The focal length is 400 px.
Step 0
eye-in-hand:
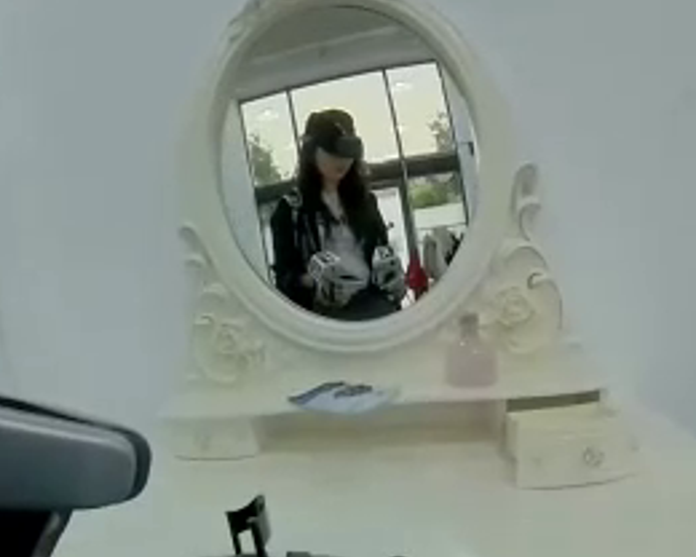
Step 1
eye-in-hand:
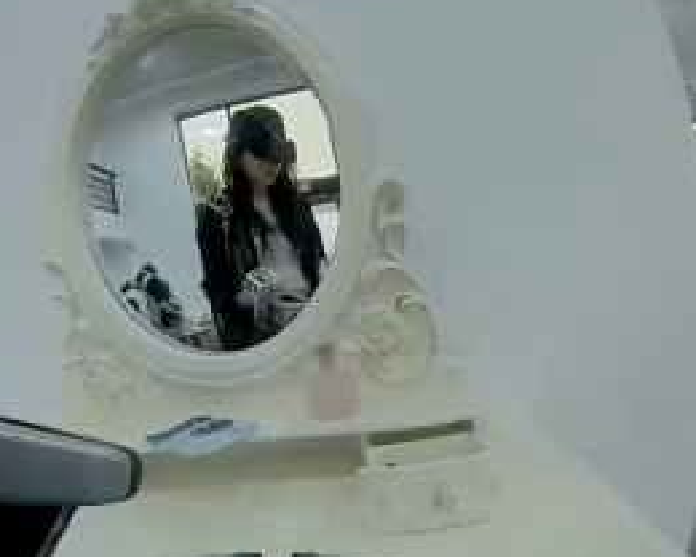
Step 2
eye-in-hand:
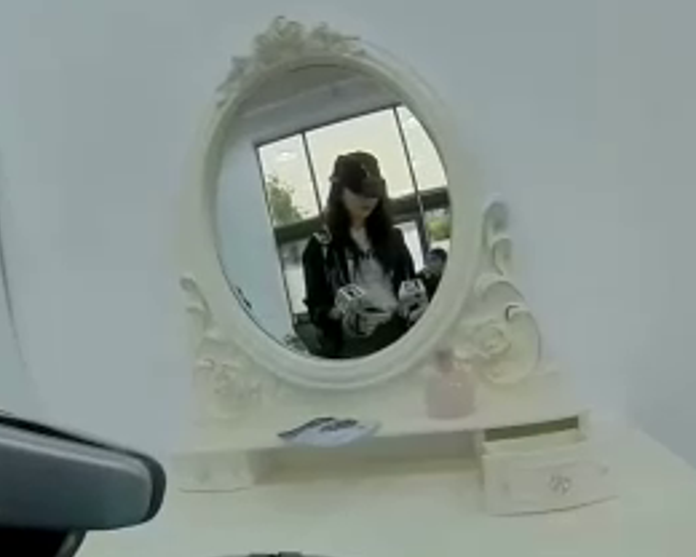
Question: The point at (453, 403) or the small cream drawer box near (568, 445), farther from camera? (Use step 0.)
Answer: point at (453, 403)

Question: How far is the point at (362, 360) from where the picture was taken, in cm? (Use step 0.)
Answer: 69.1

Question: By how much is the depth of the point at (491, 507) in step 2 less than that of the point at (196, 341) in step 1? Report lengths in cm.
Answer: 20.4

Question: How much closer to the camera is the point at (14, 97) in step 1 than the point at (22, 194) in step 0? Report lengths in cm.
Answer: 20.3

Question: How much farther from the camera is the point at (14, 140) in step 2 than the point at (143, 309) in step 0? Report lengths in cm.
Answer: 21.7

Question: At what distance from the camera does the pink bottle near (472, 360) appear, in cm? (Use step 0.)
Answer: 58.7

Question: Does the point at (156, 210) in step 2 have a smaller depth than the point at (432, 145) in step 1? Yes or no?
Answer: no

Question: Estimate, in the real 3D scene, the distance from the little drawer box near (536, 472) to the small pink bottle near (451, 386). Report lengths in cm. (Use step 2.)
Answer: 19.4

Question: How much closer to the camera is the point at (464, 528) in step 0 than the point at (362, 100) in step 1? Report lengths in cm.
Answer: 23.1

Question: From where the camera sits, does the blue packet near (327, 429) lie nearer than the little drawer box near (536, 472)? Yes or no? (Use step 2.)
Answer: no

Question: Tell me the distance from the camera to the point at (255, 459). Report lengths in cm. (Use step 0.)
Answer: 61.2

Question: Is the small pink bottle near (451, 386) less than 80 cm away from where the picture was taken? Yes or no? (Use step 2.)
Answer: yes

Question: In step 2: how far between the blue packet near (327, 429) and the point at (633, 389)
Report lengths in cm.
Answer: 53.7

